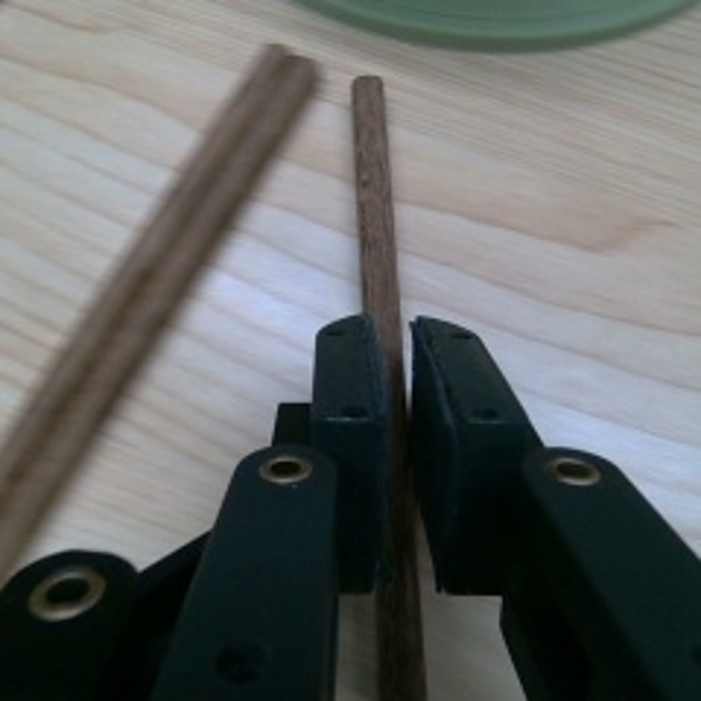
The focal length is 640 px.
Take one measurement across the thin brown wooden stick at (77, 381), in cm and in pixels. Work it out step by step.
Actual size ≈ 1.2 cm
Opposite edges: (53, 366), (111, 404)
Size in the image = √((111 − 53)² + (404 − 366)²) = 69 px
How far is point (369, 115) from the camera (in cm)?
14.0
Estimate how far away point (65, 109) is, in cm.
14.3
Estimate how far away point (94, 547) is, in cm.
10.4
